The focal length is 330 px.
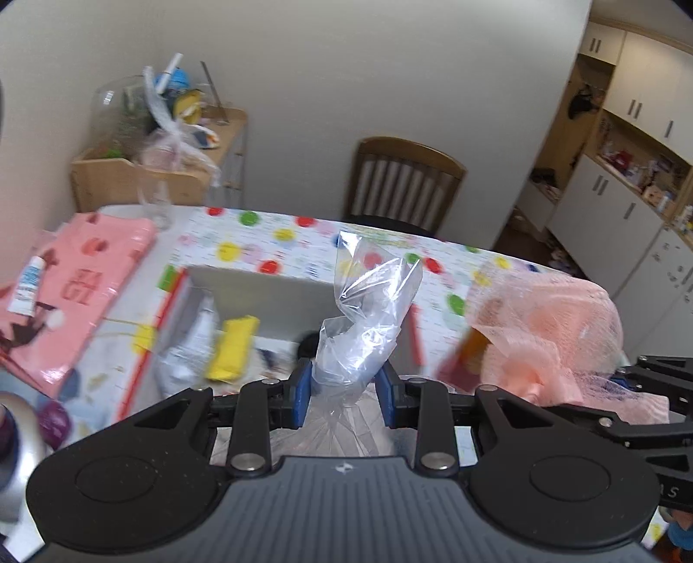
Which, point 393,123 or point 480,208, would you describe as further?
point 480,208

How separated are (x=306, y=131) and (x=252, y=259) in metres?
0.777

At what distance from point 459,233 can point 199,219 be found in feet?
4.118

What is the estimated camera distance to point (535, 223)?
259.0 centimetres

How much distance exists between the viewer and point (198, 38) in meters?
0.776

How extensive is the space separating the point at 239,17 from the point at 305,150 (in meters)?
0.582

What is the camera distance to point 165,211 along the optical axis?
527mm

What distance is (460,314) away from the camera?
53.6 centimetres

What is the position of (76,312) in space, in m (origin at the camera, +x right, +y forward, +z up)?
(-0.384, 0.347, -0.035)

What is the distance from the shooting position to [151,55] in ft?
2.325

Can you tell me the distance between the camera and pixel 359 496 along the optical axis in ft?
0.160

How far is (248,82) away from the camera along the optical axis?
934 millimetres

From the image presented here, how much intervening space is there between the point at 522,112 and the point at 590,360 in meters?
1.359

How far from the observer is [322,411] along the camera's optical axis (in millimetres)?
138

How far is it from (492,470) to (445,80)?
128.3 cm

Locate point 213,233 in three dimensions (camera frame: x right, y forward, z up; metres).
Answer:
(-0.236, 0.551, 0.098)

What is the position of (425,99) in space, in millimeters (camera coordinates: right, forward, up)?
(306, 1038, 703)

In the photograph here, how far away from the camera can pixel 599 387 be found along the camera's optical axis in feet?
0.427

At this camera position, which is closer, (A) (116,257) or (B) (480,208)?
(A) (116,257)

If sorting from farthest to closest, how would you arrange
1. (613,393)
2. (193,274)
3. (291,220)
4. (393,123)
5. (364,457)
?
(393,123) > (291,220) > (193,274) > (613,393) > (364,457)

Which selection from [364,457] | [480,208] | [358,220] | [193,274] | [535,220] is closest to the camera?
[364,457]

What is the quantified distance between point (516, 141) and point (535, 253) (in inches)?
60.20

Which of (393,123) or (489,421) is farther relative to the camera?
(393,123)
